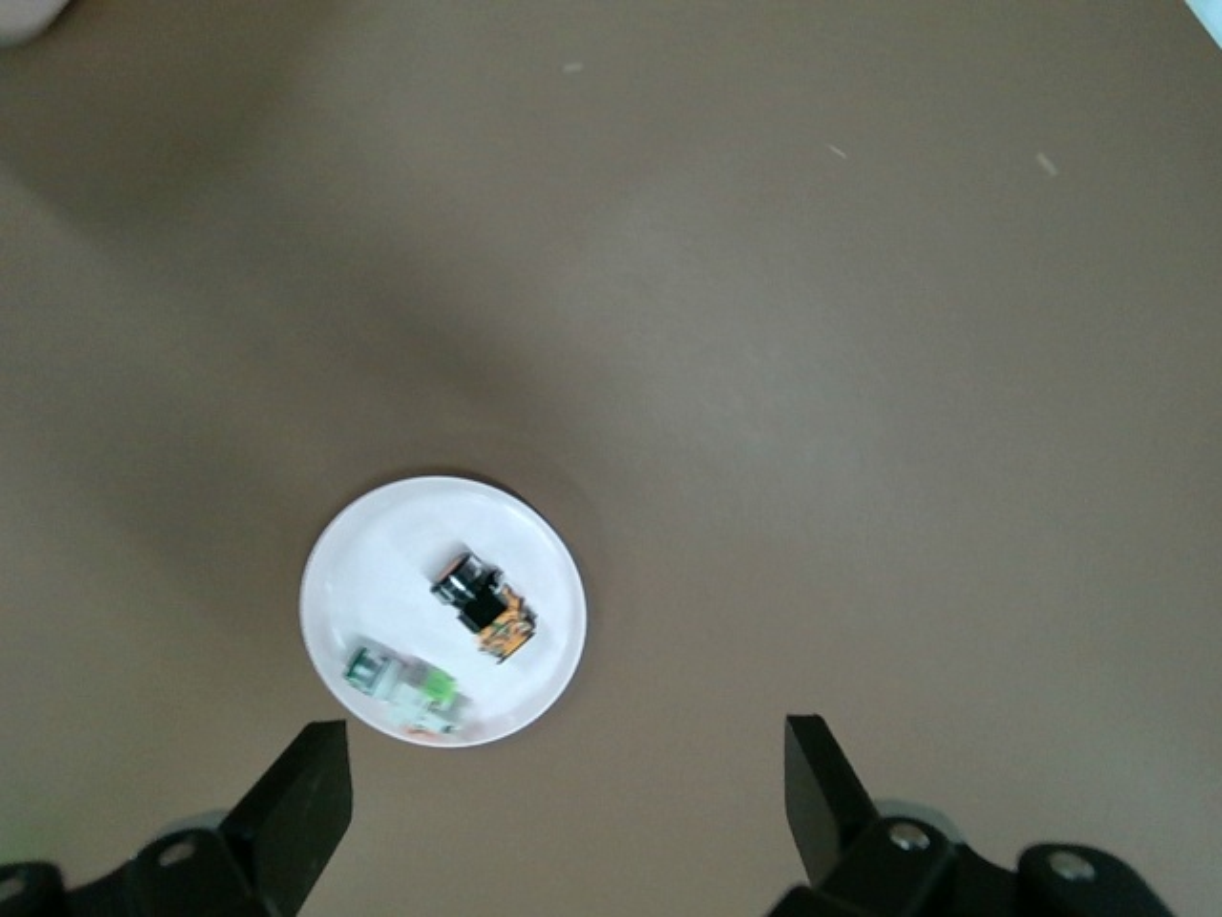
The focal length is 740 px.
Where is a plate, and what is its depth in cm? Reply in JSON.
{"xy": [375, 562], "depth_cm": 47.8}
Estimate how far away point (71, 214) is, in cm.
44.9
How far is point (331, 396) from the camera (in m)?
0.47
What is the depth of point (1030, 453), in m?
0.48
